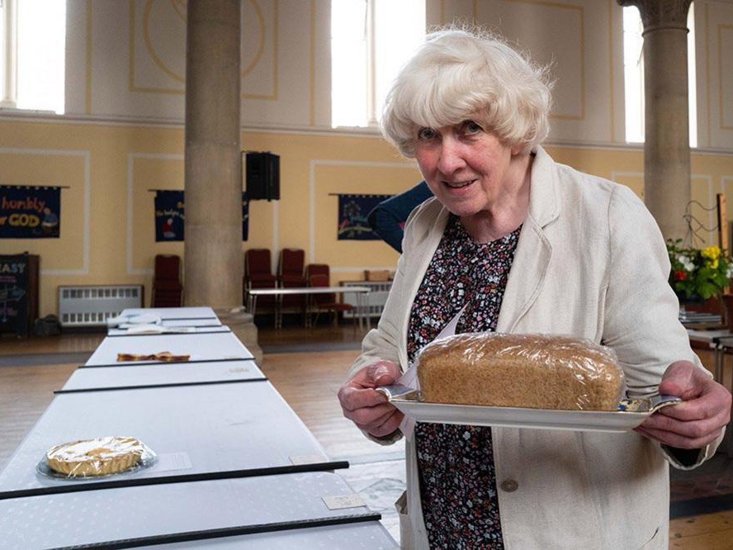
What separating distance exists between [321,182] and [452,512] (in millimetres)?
10744

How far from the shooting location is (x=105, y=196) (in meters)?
10.8

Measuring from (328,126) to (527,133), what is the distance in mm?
10818

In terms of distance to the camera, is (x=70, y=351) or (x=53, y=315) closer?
(x=70, y=351)

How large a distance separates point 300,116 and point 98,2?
3.54 m

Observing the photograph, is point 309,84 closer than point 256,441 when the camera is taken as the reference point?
No

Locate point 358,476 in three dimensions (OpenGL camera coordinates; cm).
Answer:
(-4, -113, -389)

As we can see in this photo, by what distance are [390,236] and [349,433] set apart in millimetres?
2031

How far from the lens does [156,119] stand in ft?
35.9

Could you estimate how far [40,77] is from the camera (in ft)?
35.2

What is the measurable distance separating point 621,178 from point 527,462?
44.0 feet

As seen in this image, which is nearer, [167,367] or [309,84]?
[167,367]

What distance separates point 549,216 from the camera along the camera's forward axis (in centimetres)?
121

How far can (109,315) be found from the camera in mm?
10643

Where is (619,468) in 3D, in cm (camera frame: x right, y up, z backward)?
(41, -31, -112)

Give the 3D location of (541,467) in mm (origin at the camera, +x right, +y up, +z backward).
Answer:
(285, -312, -1123)

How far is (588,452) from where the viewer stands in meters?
1.12

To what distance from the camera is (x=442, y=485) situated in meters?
1.25

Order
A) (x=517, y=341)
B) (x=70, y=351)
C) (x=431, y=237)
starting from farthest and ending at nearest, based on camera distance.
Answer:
(x=70, y=351) → (x=431, y=237) → (x=517, y=341)

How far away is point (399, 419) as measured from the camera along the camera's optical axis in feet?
3.78

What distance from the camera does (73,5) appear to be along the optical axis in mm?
10554

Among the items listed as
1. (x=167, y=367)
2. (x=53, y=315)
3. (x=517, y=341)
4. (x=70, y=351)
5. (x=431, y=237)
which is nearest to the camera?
(x=517, y=341)

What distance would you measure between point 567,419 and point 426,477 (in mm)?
466
